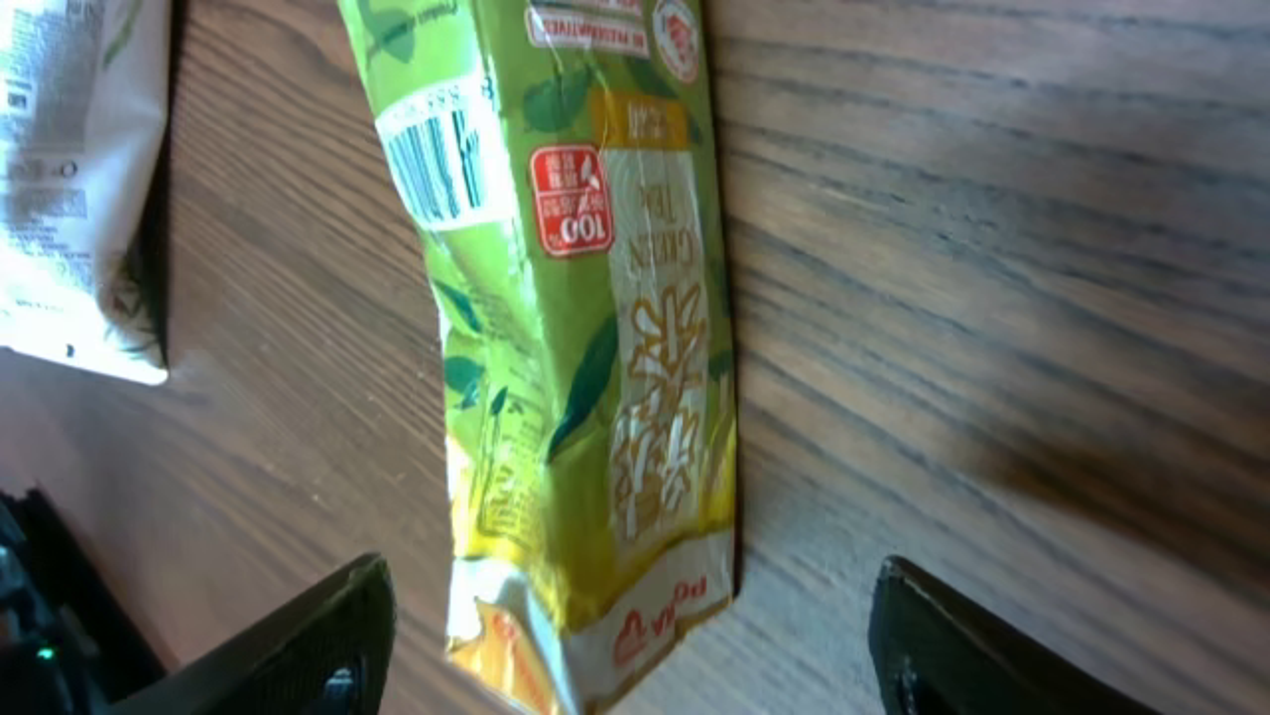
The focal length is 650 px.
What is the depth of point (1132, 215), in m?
0.092
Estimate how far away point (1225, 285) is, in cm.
8.8
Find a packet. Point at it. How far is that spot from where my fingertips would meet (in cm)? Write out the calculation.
Where the fingertips would meet: pixel (627, 591), depth ≈ 9.5 cm
Packet: pixel (540, 98), depth ≈ 8.9 cm
Forward = object depth - fingertip depth = 8.9 - 9.5 = -0.6 cm
Right of the fingertips ≈ -1.2 cm
Down from the fingertips ≈ -7.0 cm
Distance = √(forward² + right² + down²) = √((-0.6)² + (-1.2)² + (-7.0)²) = 7.1 cm
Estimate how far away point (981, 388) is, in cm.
10.7
